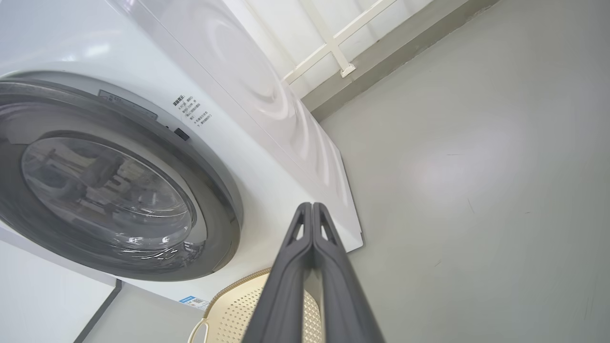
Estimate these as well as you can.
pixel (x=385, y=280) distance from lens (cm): 46
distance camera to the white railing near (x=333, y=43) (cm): 97
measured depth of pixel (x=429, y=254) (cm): 44
